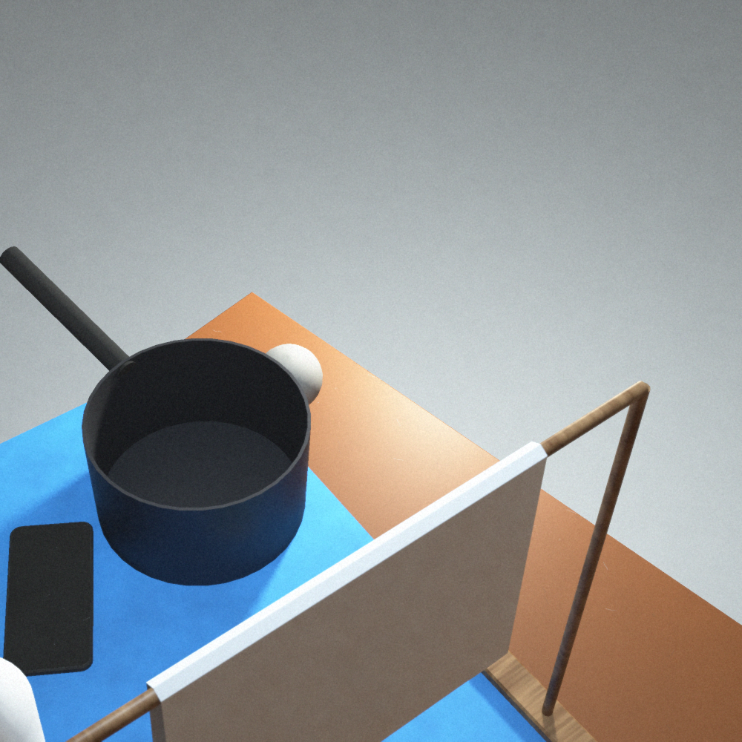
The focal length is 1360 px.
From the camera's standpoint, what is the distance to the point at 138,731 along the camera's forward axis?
1.116 m

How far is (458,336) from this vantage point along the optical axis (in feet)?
7.641

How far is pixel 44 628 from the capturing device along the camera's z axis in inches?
46.00

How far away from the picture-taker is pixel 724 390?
2275mm

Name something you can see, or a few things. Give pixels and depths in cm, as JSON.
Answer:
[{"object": "pot", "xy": [188, 448], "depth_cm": 131.7}]

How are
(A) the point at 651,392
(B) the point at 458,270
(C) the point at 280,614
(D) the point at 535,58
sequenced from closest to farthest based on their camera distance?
(C) the point at 280,614 → (A) the point at 651,392 → (B) the point at 458,270 → (D) the point at 535,58

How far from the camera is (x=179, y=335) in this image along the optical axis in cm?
229.5

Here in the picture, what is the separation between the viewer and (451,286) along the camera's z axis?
2414 mm

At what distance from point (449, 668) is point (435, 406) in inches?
52.42

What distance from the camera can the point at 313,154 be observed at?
264.6 centimetres

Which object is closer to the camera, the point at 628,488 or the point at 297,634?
the point at 297,634

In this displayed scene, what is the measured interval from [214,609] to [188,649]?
0.149 feet

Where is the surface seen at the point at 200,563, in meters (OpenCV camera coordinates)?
(-0.149, 0.168, 1.189)

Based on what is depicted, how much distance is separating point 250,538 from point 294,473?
69 mm

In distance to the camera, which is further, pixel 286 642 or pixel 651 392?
pixel 651 392

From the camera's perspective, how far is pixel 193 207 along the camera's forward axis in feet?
8.272

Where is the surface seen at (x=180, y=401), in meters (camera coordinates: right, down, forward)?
(-0.184, 0.030, 1.316)

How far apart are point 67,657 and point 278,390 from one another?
0.305 m
